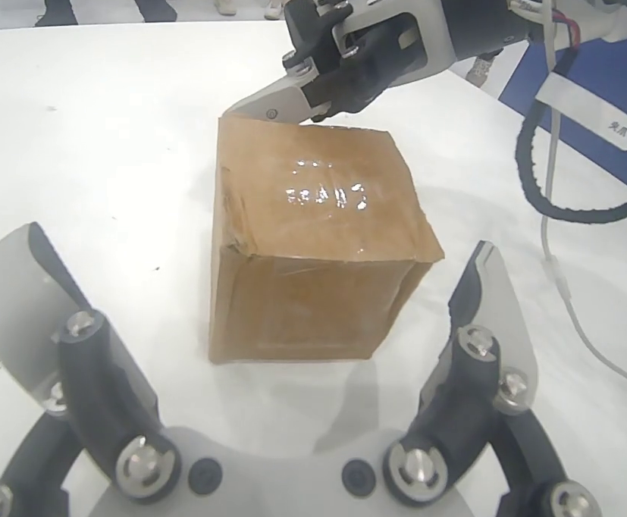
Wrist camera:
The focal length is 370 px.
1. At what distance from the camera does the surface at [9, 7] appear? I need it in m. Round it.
1.77 m
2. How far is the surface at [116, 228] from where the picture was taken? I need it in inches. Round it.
8 in
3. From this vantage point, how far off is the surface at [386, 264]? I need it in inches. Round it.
4 in
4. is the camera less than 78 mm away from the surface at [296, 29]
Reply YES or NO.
NO
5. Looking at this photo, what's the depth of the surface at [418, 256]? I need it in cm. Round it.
11 cm
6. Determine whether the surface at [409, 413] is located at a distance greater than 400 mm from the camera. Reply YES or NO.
NO
